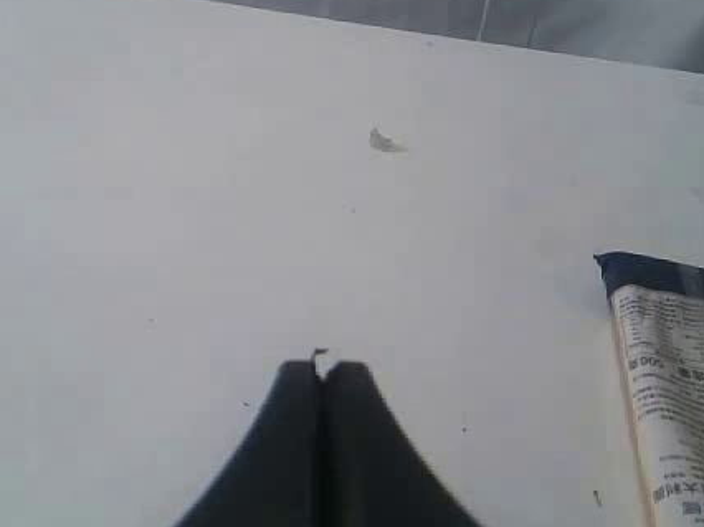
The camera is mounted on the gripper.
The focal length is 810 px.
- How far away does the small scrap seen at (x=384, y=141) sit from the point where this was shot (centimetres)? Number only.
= 53
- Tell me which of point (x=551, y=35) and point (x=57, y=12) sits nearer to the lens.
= point (x=57, y=12)
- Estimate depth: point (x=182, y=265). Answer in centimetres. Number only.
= 40
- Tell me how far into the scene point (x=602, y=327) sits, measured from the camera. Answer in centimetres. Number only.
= 41
